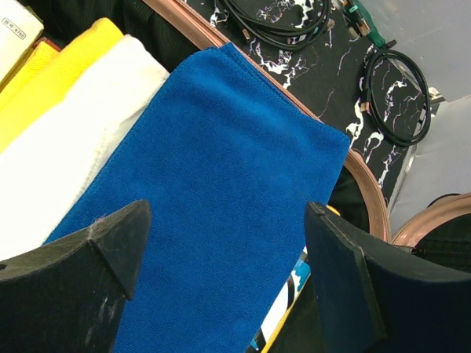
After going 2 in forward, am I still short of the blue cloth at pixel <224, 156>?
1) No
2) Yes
2)

